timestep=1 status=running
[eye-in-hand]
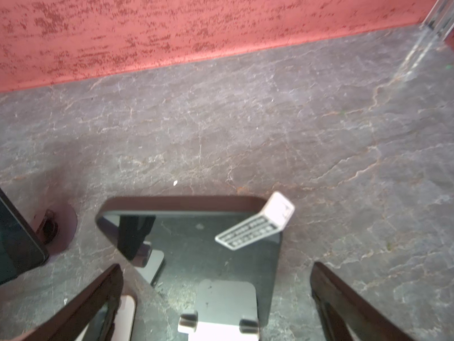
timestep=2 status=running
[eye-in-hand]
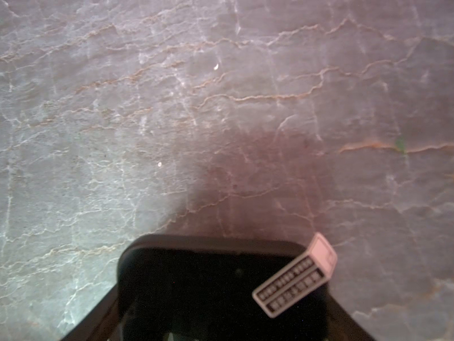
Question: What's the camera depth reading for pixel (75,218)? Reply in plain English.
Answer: Seen from the camera, pixel (75,218) lies at a depth of 10.4cm.

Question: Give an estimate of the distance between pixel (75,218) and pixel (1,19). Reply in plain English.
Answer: From pixel (75,218) to pixel (1,19) it is 13.7cm.

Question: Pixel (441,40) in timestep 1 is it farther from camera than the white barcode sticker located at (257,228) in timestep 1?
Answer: Yep

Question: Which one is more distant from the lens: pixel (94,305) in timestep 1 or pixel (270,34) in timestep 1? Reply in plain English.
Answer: Of pixel (94,305) in timestep 1 and pixel (270,34) in timestep 1, the camera is farther from pixel (270,34) in timestep 1.

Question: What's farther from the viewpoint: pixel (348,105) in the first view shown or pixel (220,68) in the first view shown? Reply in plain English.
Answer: Of the two, pixel (348,105) in the first view shown and pixel (220,68) in the first view shown, the farther is pixel (220,68) in the first view shown.

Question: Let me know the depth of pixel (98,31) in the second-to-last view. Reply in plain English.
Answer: Along the camera's viewing axis, pixel (98,31) in the second-to-last view is 38.3cm out.

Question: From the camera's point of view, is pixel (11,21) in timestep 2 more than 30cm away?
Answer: Nope

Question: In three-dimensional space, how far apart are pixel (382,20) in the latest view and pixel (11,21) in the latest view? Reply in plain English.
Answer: The vector from pixel (382,20) in the latest view to pixel (11,21) in the latest view has a length of 23.1cm.

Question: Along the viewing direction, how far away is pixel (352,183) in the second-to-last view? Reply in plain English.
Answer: Looking through the camera, pixel (352,183) in the second-to-last view is about 24.8cm away.

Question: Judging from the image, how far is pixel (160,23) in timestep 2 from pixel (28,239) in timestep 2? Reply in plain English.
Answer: Taking depth into account, pixel (160,23) in timestep 2 and pixel (28,239) in timestep 2 are 14.3cm apart.

